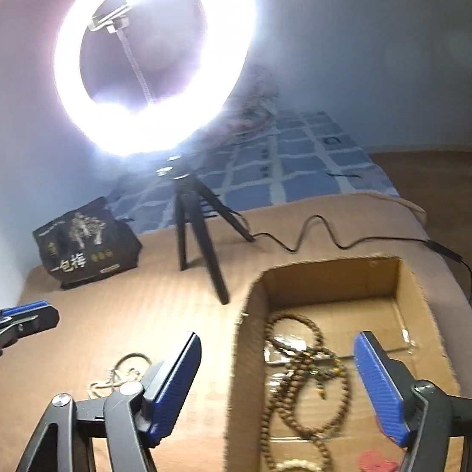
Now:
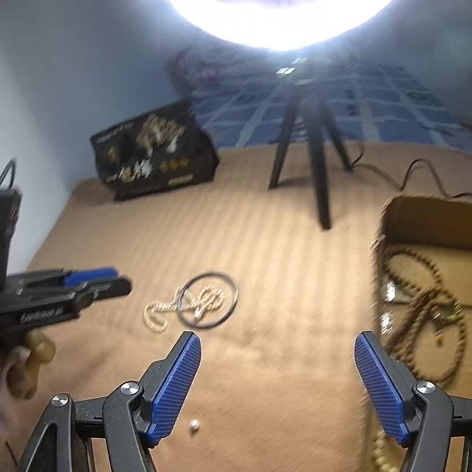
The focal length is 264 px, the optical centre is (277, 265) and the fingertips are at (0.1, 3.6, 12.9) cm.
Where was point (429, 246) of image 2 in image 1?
[313, 305]
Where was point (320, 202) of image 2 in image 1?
[215, 281]
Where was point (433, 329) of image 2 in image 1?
[315, 384]
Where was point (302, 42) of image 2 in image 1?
[173, 140]
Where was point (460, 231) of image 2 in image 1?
[341, 285]
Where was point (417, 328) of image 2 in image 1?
[296, 386]
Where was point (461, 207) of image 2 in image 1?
[335, 264]
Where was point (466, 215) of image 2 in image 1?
[342, 269]
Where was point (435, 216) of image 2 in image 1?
[312, 278]
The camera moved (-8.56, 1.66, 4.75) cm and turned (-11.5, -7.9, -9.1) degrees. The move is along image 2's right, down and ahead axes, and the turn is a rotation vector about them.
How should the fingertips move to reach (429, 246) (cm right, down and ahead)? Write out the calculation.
Match in image 1: (313, 305)
Lens distortion: too large to triangulate
Estimated depth ≈ 25.7 cm
Right of the camera ≈ 16.9 cm
Down from the camera ≈ -2.1 cm
From the fingertips = (right, down, depth) - fingertips = (16.9, -2.1, 25.7) - (0.1, 3.6, 12.9) = (16.8, -5.7, 12.8) cm
Is that point where the fingertips would close? no
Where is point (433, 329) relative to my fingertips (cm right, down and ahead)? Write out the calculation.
Match in image 1: (315, 384)
Lens distortion: too large to triangulate
Estimated depth ≈ 20.5 cm
Right of the camera ≈ 14.2 cm
Down from the camera ≈ 5.8 cm
From the fingertips = (right, down, depth) - fingertips = (14.2, 5.8, 20.5) - (0.1, 3.6, 12.9) = (14.1, 2.2, 7.6) cm
Is that point where the fingertips would close? no
